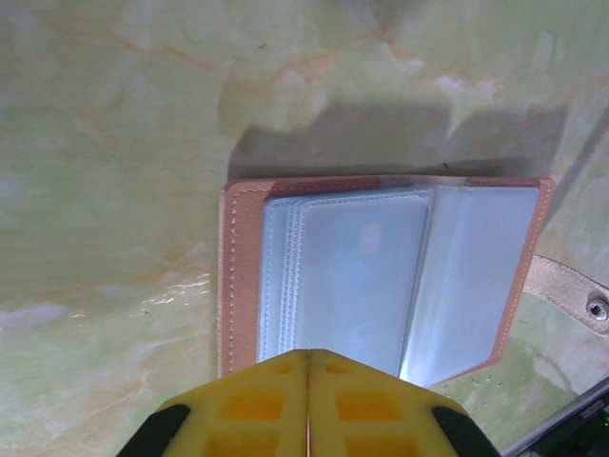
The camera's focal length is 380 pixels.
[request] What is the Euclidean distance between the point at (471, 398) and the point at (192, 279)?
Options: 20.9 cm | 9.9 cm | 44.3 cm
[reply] 20.9 cm
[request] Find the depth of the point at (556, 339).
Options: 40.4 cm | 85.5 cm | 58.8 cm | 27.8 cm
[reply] 27.8 cm
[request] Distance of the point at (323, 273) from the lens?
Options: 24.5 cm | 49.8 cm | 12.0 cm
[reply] 12.0 cm
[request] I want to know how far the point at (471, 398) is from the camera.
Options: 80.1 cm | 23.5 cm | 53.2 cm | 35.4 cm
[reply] 23.5 cm
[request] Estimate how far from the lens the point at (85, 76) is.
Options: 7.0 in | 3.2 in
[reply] 3.2 in
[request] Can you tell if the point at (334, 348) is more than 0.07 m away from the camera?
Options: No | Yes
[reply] Yes
